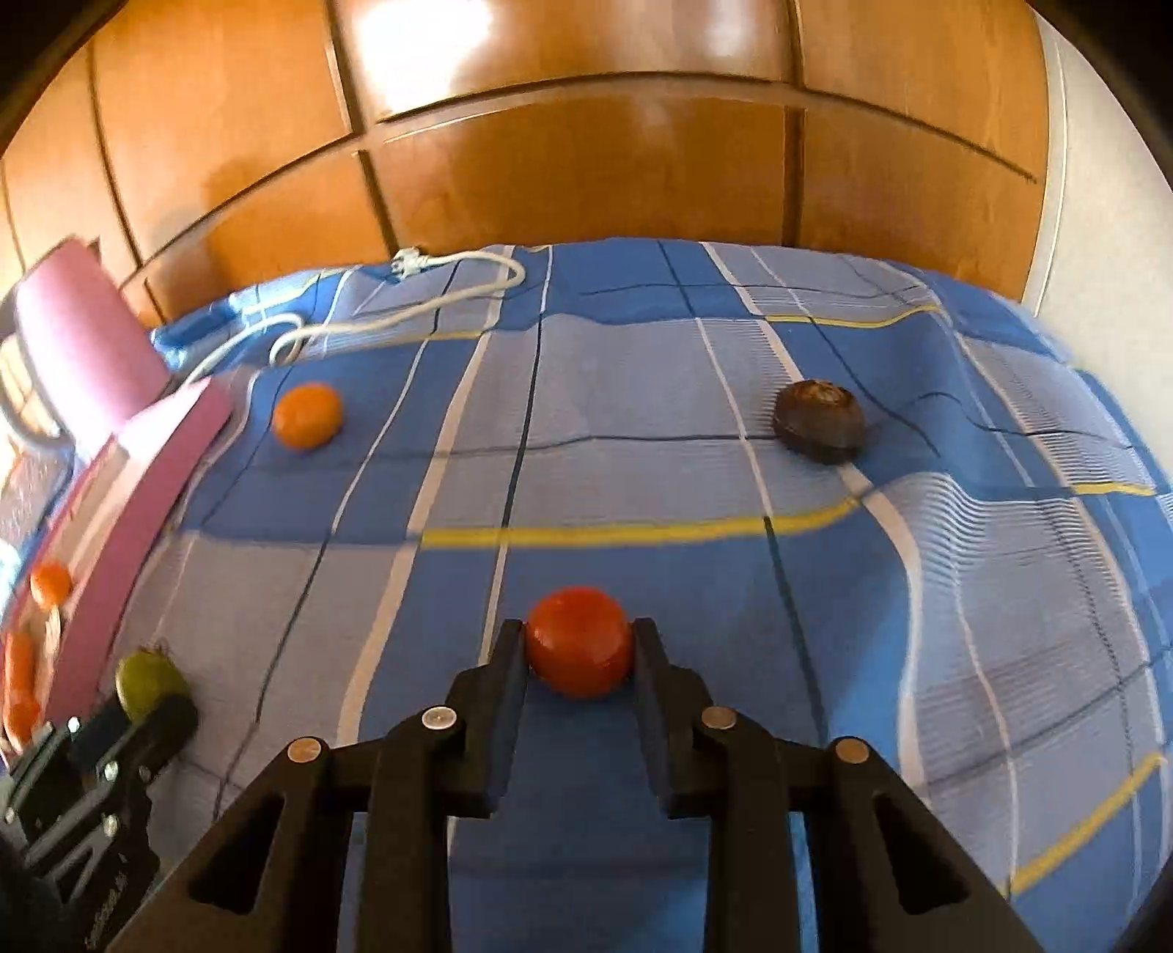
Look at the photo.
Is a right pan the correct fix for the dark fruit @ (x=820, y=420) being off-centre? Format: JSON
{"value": "yes"}
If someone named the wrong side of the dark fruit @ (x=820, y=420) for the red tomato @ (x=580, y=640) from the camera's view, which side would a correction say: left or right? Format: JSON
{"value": "left"}
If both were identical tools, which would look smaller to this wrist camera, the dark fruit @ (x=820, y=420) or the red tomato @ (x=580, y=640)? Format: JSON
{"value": "the dark fruit"}
